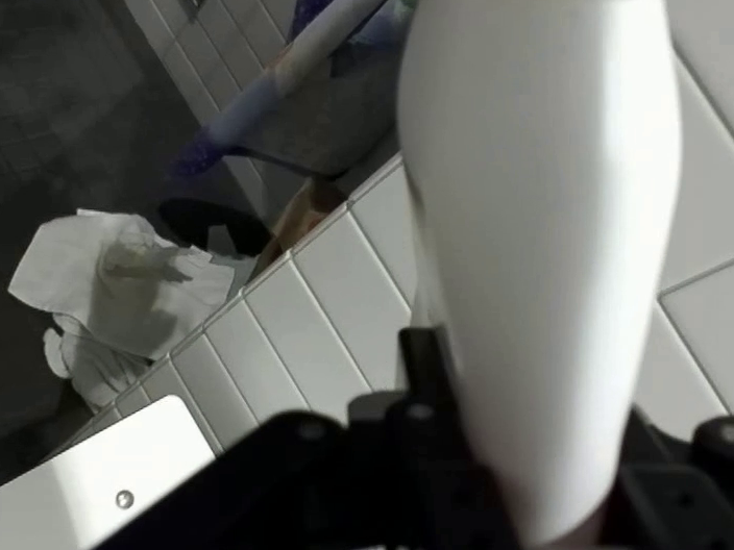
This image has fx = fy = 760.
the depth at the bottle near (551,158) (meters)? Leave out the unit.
0.101

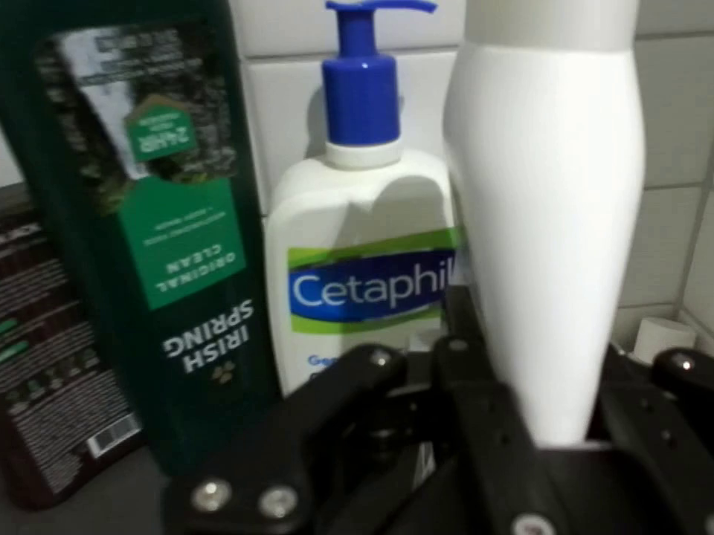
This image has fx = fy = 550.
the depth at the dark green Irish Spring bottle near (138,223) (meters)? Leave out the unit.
0.208

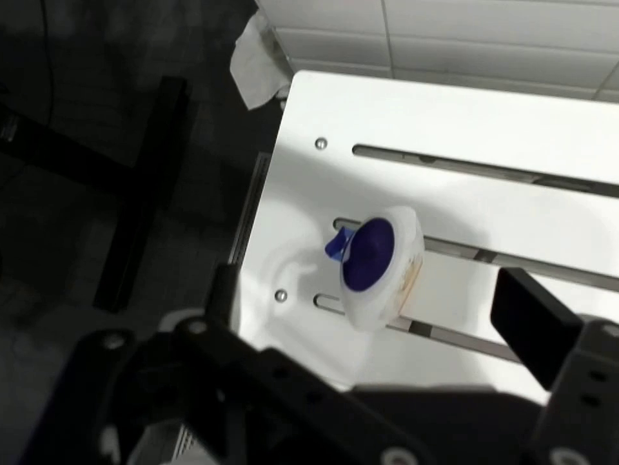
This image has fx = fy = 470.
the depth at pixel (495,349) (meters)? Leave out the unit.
0.481

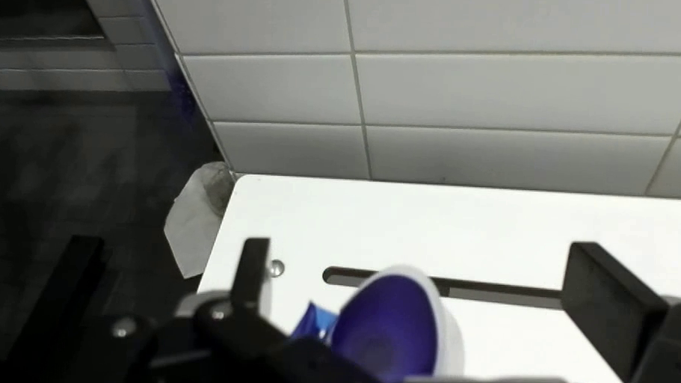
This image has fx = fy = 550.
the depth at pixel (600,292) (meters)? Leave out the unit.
0.144

